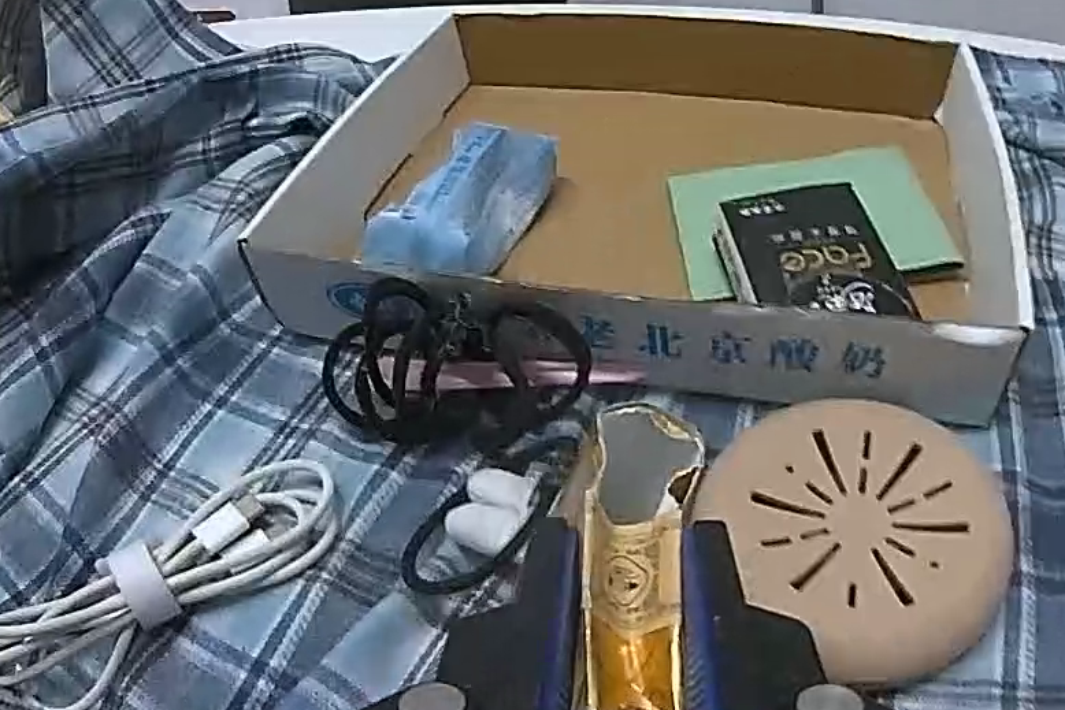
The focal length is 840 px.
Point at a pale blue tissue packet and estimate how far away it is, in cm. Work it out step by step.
Pixel: (462, 203)
Endpoints: (432, 171), (510, 250)
Size in pixels = sqrt((510 - 432)^2 + (250 - 171)^2) = 111 px
Physical size ≈ 3.9 cm
Distance = focal length * physical size / size in pixels = 840 * 3.9 / 111 = 29.5 cm
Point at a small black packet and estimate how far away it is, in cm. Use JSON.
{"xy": [811, 264], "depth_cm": 25.1}
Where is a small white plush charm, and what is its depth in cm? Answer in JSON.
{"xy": [492, 523], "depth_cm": 20.0}
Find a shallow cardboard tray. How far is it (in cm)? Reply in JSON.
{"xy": [653, 346], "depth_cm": 23.8}
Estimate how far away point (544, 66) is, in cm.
38.6
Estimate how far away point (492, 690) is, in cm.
8.2
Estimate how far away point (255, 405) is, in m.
0.262
